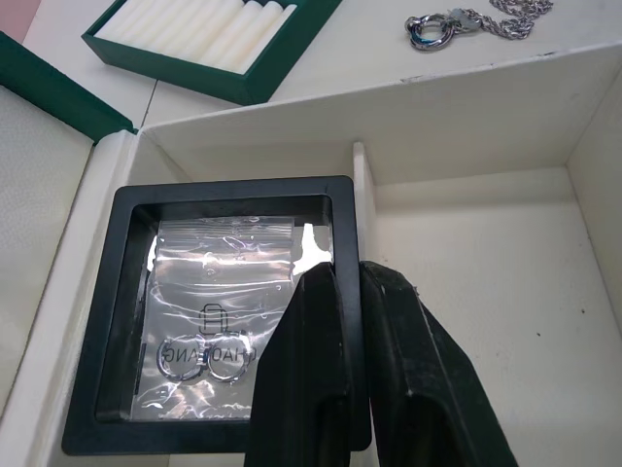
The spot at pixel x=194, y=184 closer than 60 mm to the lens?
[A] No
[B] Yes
A
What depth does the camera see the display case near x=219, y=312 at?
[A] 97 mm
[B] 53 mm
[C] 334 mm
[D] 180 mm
A
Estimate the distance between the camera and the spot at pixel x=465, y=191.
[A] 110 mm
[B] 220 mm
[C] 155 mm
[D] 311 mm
C
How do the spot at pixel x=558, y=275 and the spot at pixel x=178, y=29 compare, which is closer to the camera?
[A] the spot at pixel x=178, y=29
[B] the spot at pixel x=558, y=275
B
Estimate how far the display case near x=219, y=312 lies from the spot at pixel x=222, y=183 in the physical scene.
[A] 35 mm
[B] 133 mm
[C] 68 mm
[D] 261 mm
A
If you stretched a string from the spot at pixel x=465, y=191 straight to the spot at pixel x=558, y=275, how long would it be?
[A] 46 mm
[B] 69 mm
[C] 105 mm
A
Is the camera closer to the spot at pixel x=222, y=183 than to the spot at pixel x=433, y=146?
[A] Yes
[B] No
A
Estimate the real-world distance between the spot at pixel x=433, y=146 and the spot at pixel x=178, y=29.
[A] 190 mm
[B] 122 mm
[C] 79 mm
A
